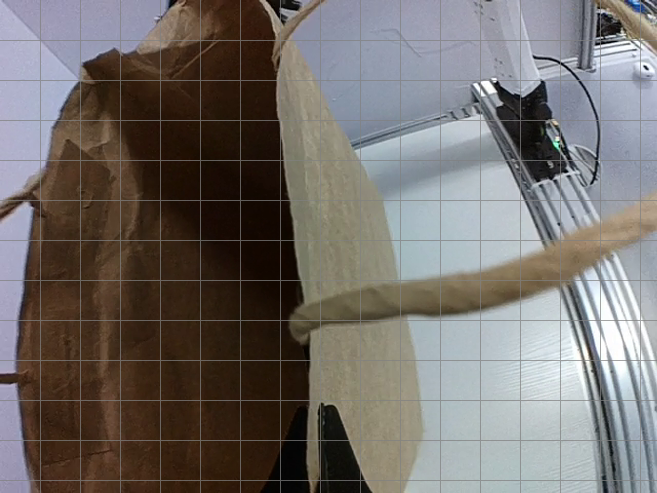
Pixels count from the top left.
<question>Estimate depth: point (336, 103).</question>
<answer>Around 71.2 cm.</answer>
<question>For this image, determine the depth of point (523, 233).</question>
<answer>Around 51.0 cm.</answer>
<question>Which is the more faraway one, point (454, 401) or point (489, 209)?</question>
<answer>Point (489, 209).</answer>
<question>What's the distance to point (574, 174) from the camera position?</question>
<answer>Around 49.9 cm.</answer>
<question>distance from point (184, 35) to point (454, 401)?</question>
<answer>Around 51.6 cm.</answer>
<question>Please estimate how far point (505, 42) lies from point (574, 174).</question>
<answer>Around 28.1 cm.</answer>
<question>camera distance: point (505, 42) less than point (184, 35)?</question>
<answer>Nope.</answer>
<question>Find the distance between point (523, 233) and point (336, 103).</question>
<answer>Around 45.7 cm.</answer>
